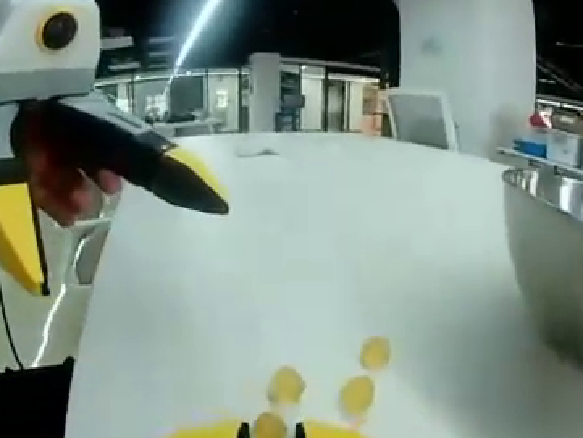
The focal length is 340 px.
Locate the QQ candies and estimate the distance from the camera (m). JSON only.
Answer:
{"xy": [286, 385], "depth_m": 0.137}

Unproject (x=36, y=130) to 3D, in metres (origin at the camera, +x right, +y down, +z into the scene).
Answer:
(-0.153, -0.060, 0.160)

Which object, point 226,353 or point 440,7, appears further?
point 440,7

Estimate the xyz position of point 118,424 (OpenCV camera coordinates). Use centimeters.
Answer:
(-7.0, 8.2, 10.7)

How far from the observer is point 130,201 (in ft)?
1.451

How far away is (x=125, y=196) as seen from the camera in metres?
0.471

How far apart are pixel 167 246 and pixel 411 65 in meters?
3.517

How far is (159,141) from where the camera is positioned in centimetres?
17.9

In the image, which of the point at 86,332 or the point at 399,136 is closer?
the point at 86,332

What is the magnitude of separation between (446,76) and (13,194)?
3324 mm

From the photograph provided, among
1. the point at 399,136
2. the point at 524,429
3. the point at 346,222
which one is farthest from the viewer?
the point at 399,136

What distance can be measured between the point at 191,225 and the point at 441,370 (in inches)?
10.75

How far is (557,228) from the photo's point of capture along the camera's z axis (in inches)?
4.10

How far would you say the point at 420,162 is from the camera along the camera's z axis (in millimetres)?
866

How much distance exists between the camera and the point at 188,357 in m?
0.152

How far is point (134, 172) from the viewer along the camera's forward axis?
0.577ft

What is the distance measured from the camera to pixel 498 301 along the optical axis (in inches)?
8.07

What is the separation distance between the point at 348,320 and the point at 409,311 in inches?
1.63
